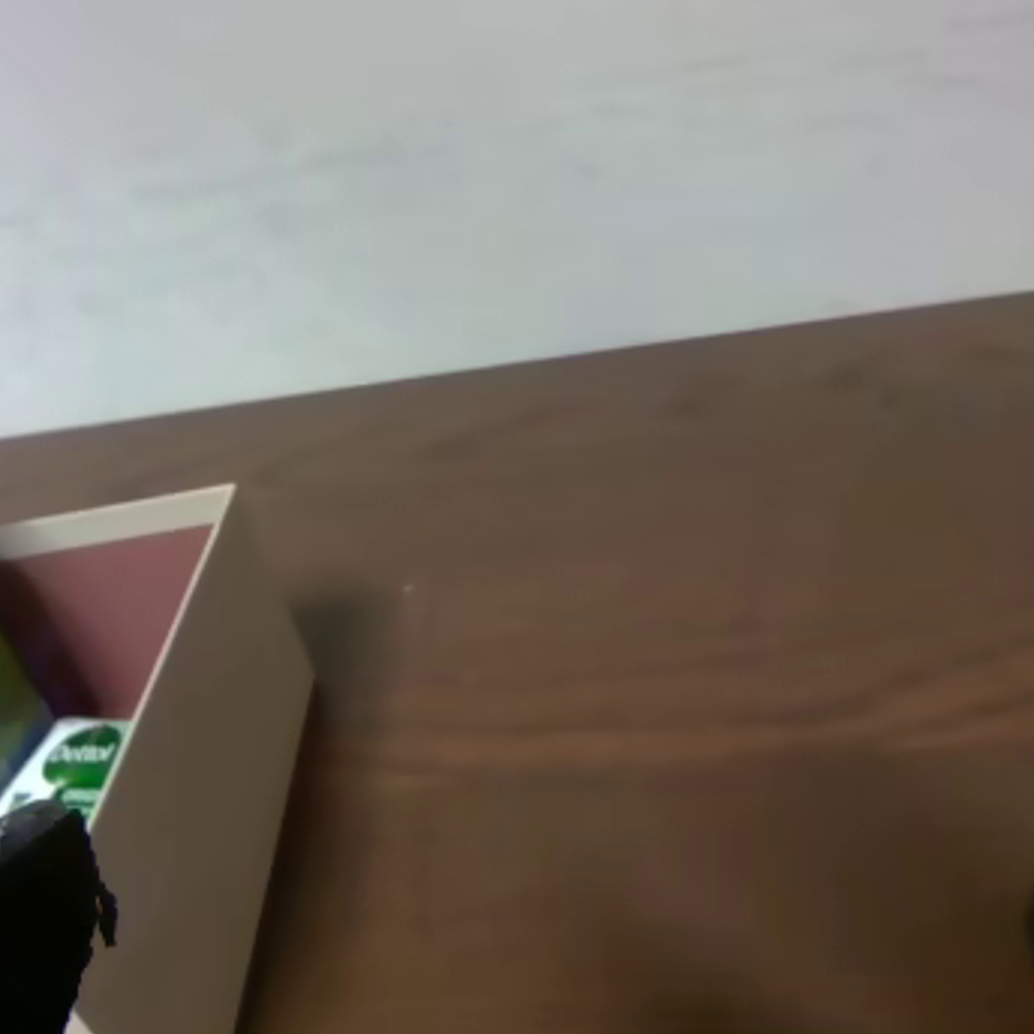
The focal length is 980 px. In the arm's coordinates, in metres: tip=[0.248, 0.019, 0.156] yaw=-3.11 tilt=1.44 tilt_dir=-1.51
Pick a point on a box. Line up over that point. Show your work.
Box: at (142, 614)
Going straight down, the gripper lands: below the image
Error right in the image ≈ -0.187 m
Error up in the image ≈ 0.240 m
Image right, in the arm's axes = (cos(yaw), sin(yaw)) = (cos(-3.11), sin(-3.11)) = (-1.000, -0.032)
Image up, in the arm's axes = (-sin(yaw), cos(yaw)) = (0.032, -1.000)
Move = error right × image right + error up × image up = -0.187 × (-1.000, -0.032) + 0.240 × (0.032, -1.000) = (0.195, -0.234) m
New position = tip + move = (0.248, 0.019) + (0.195, -0.234) = (0.443, -0.215) m
Length of the move = √(0.195² + (-0.234)²) = 0.305 m
Lined up to begin with (within 0.02 m)? 0.305 ≥ 0.02, so no
